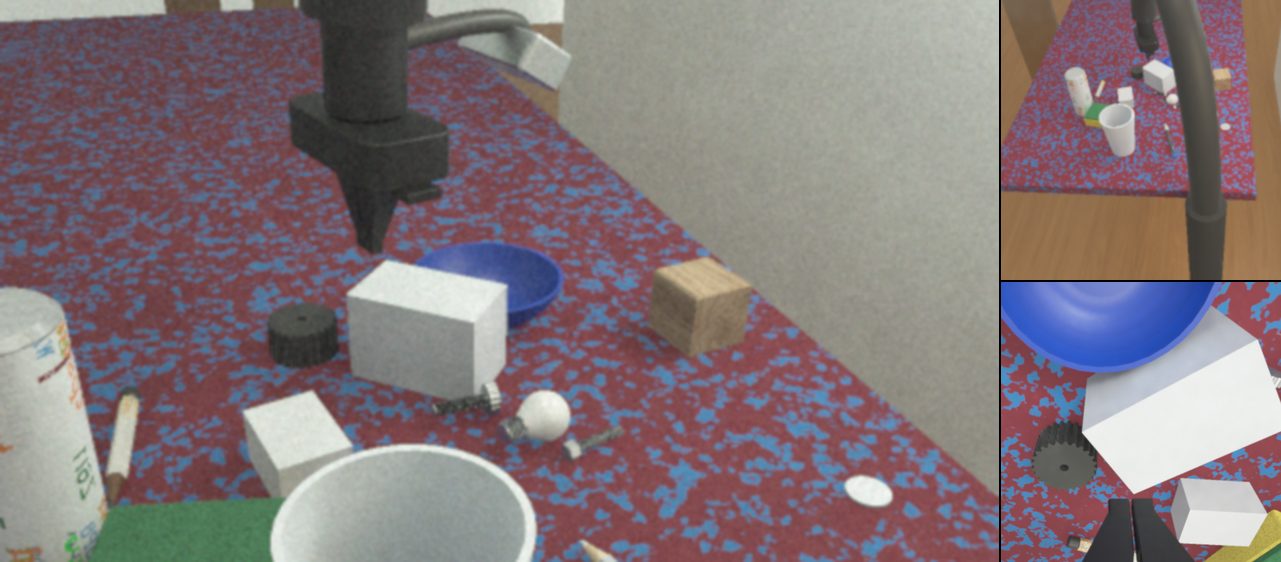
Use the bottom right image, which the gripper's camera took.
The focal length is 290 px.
* **fingertips to the gear along approach axis:** 5.6 centimeters.
* **the gear lateral offset from the jaws:** 3.7 centimeters to the left.
